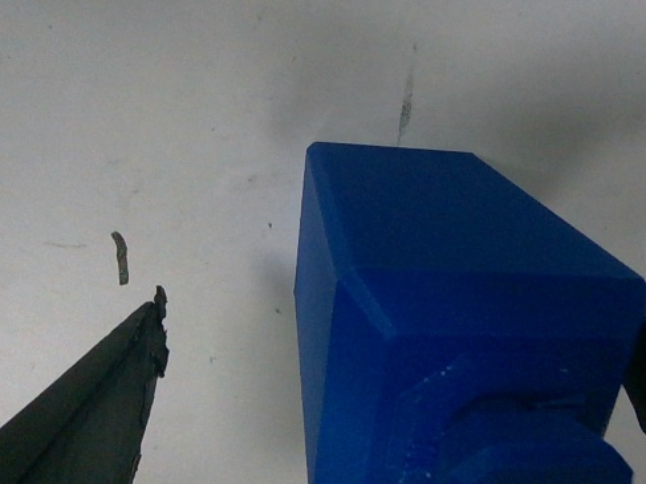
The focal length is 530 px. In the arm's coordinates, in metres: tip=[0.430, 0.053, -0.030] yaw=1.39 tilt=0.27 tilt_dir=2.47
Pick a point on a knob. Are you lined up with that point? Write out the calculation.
Knob: at (529, 460)
Going straight down, the gripper lands at: (357, 305)
Offset right in the image ≈ 0.012 m
Offset up in the image ≈ 0.001 m
Image right, in the arm's axes = (cos(yaw), sin(yaw)) = (cos(1.39), sin(1.39)) = (0.180, 0.984)
Image up, in the arm's axes = (-sin(yaw), cos(yaw)) = (-0.984, 0.180)
Move = offset right × image right + offset up × image up = 0.012 × (0.180, 0.984) + 0.001 × (-0.984, 0.180) = (0.001, 0.012) m
Goal = tip + move = (0.430, 0.053) + (0.001, 0.012) = (0.431, 0.065) m
Length of the move = √(0.001² + 0.012²) = 0.012 m
Lined up (within 0.02 m)? 0.012 < 0.02, so yes
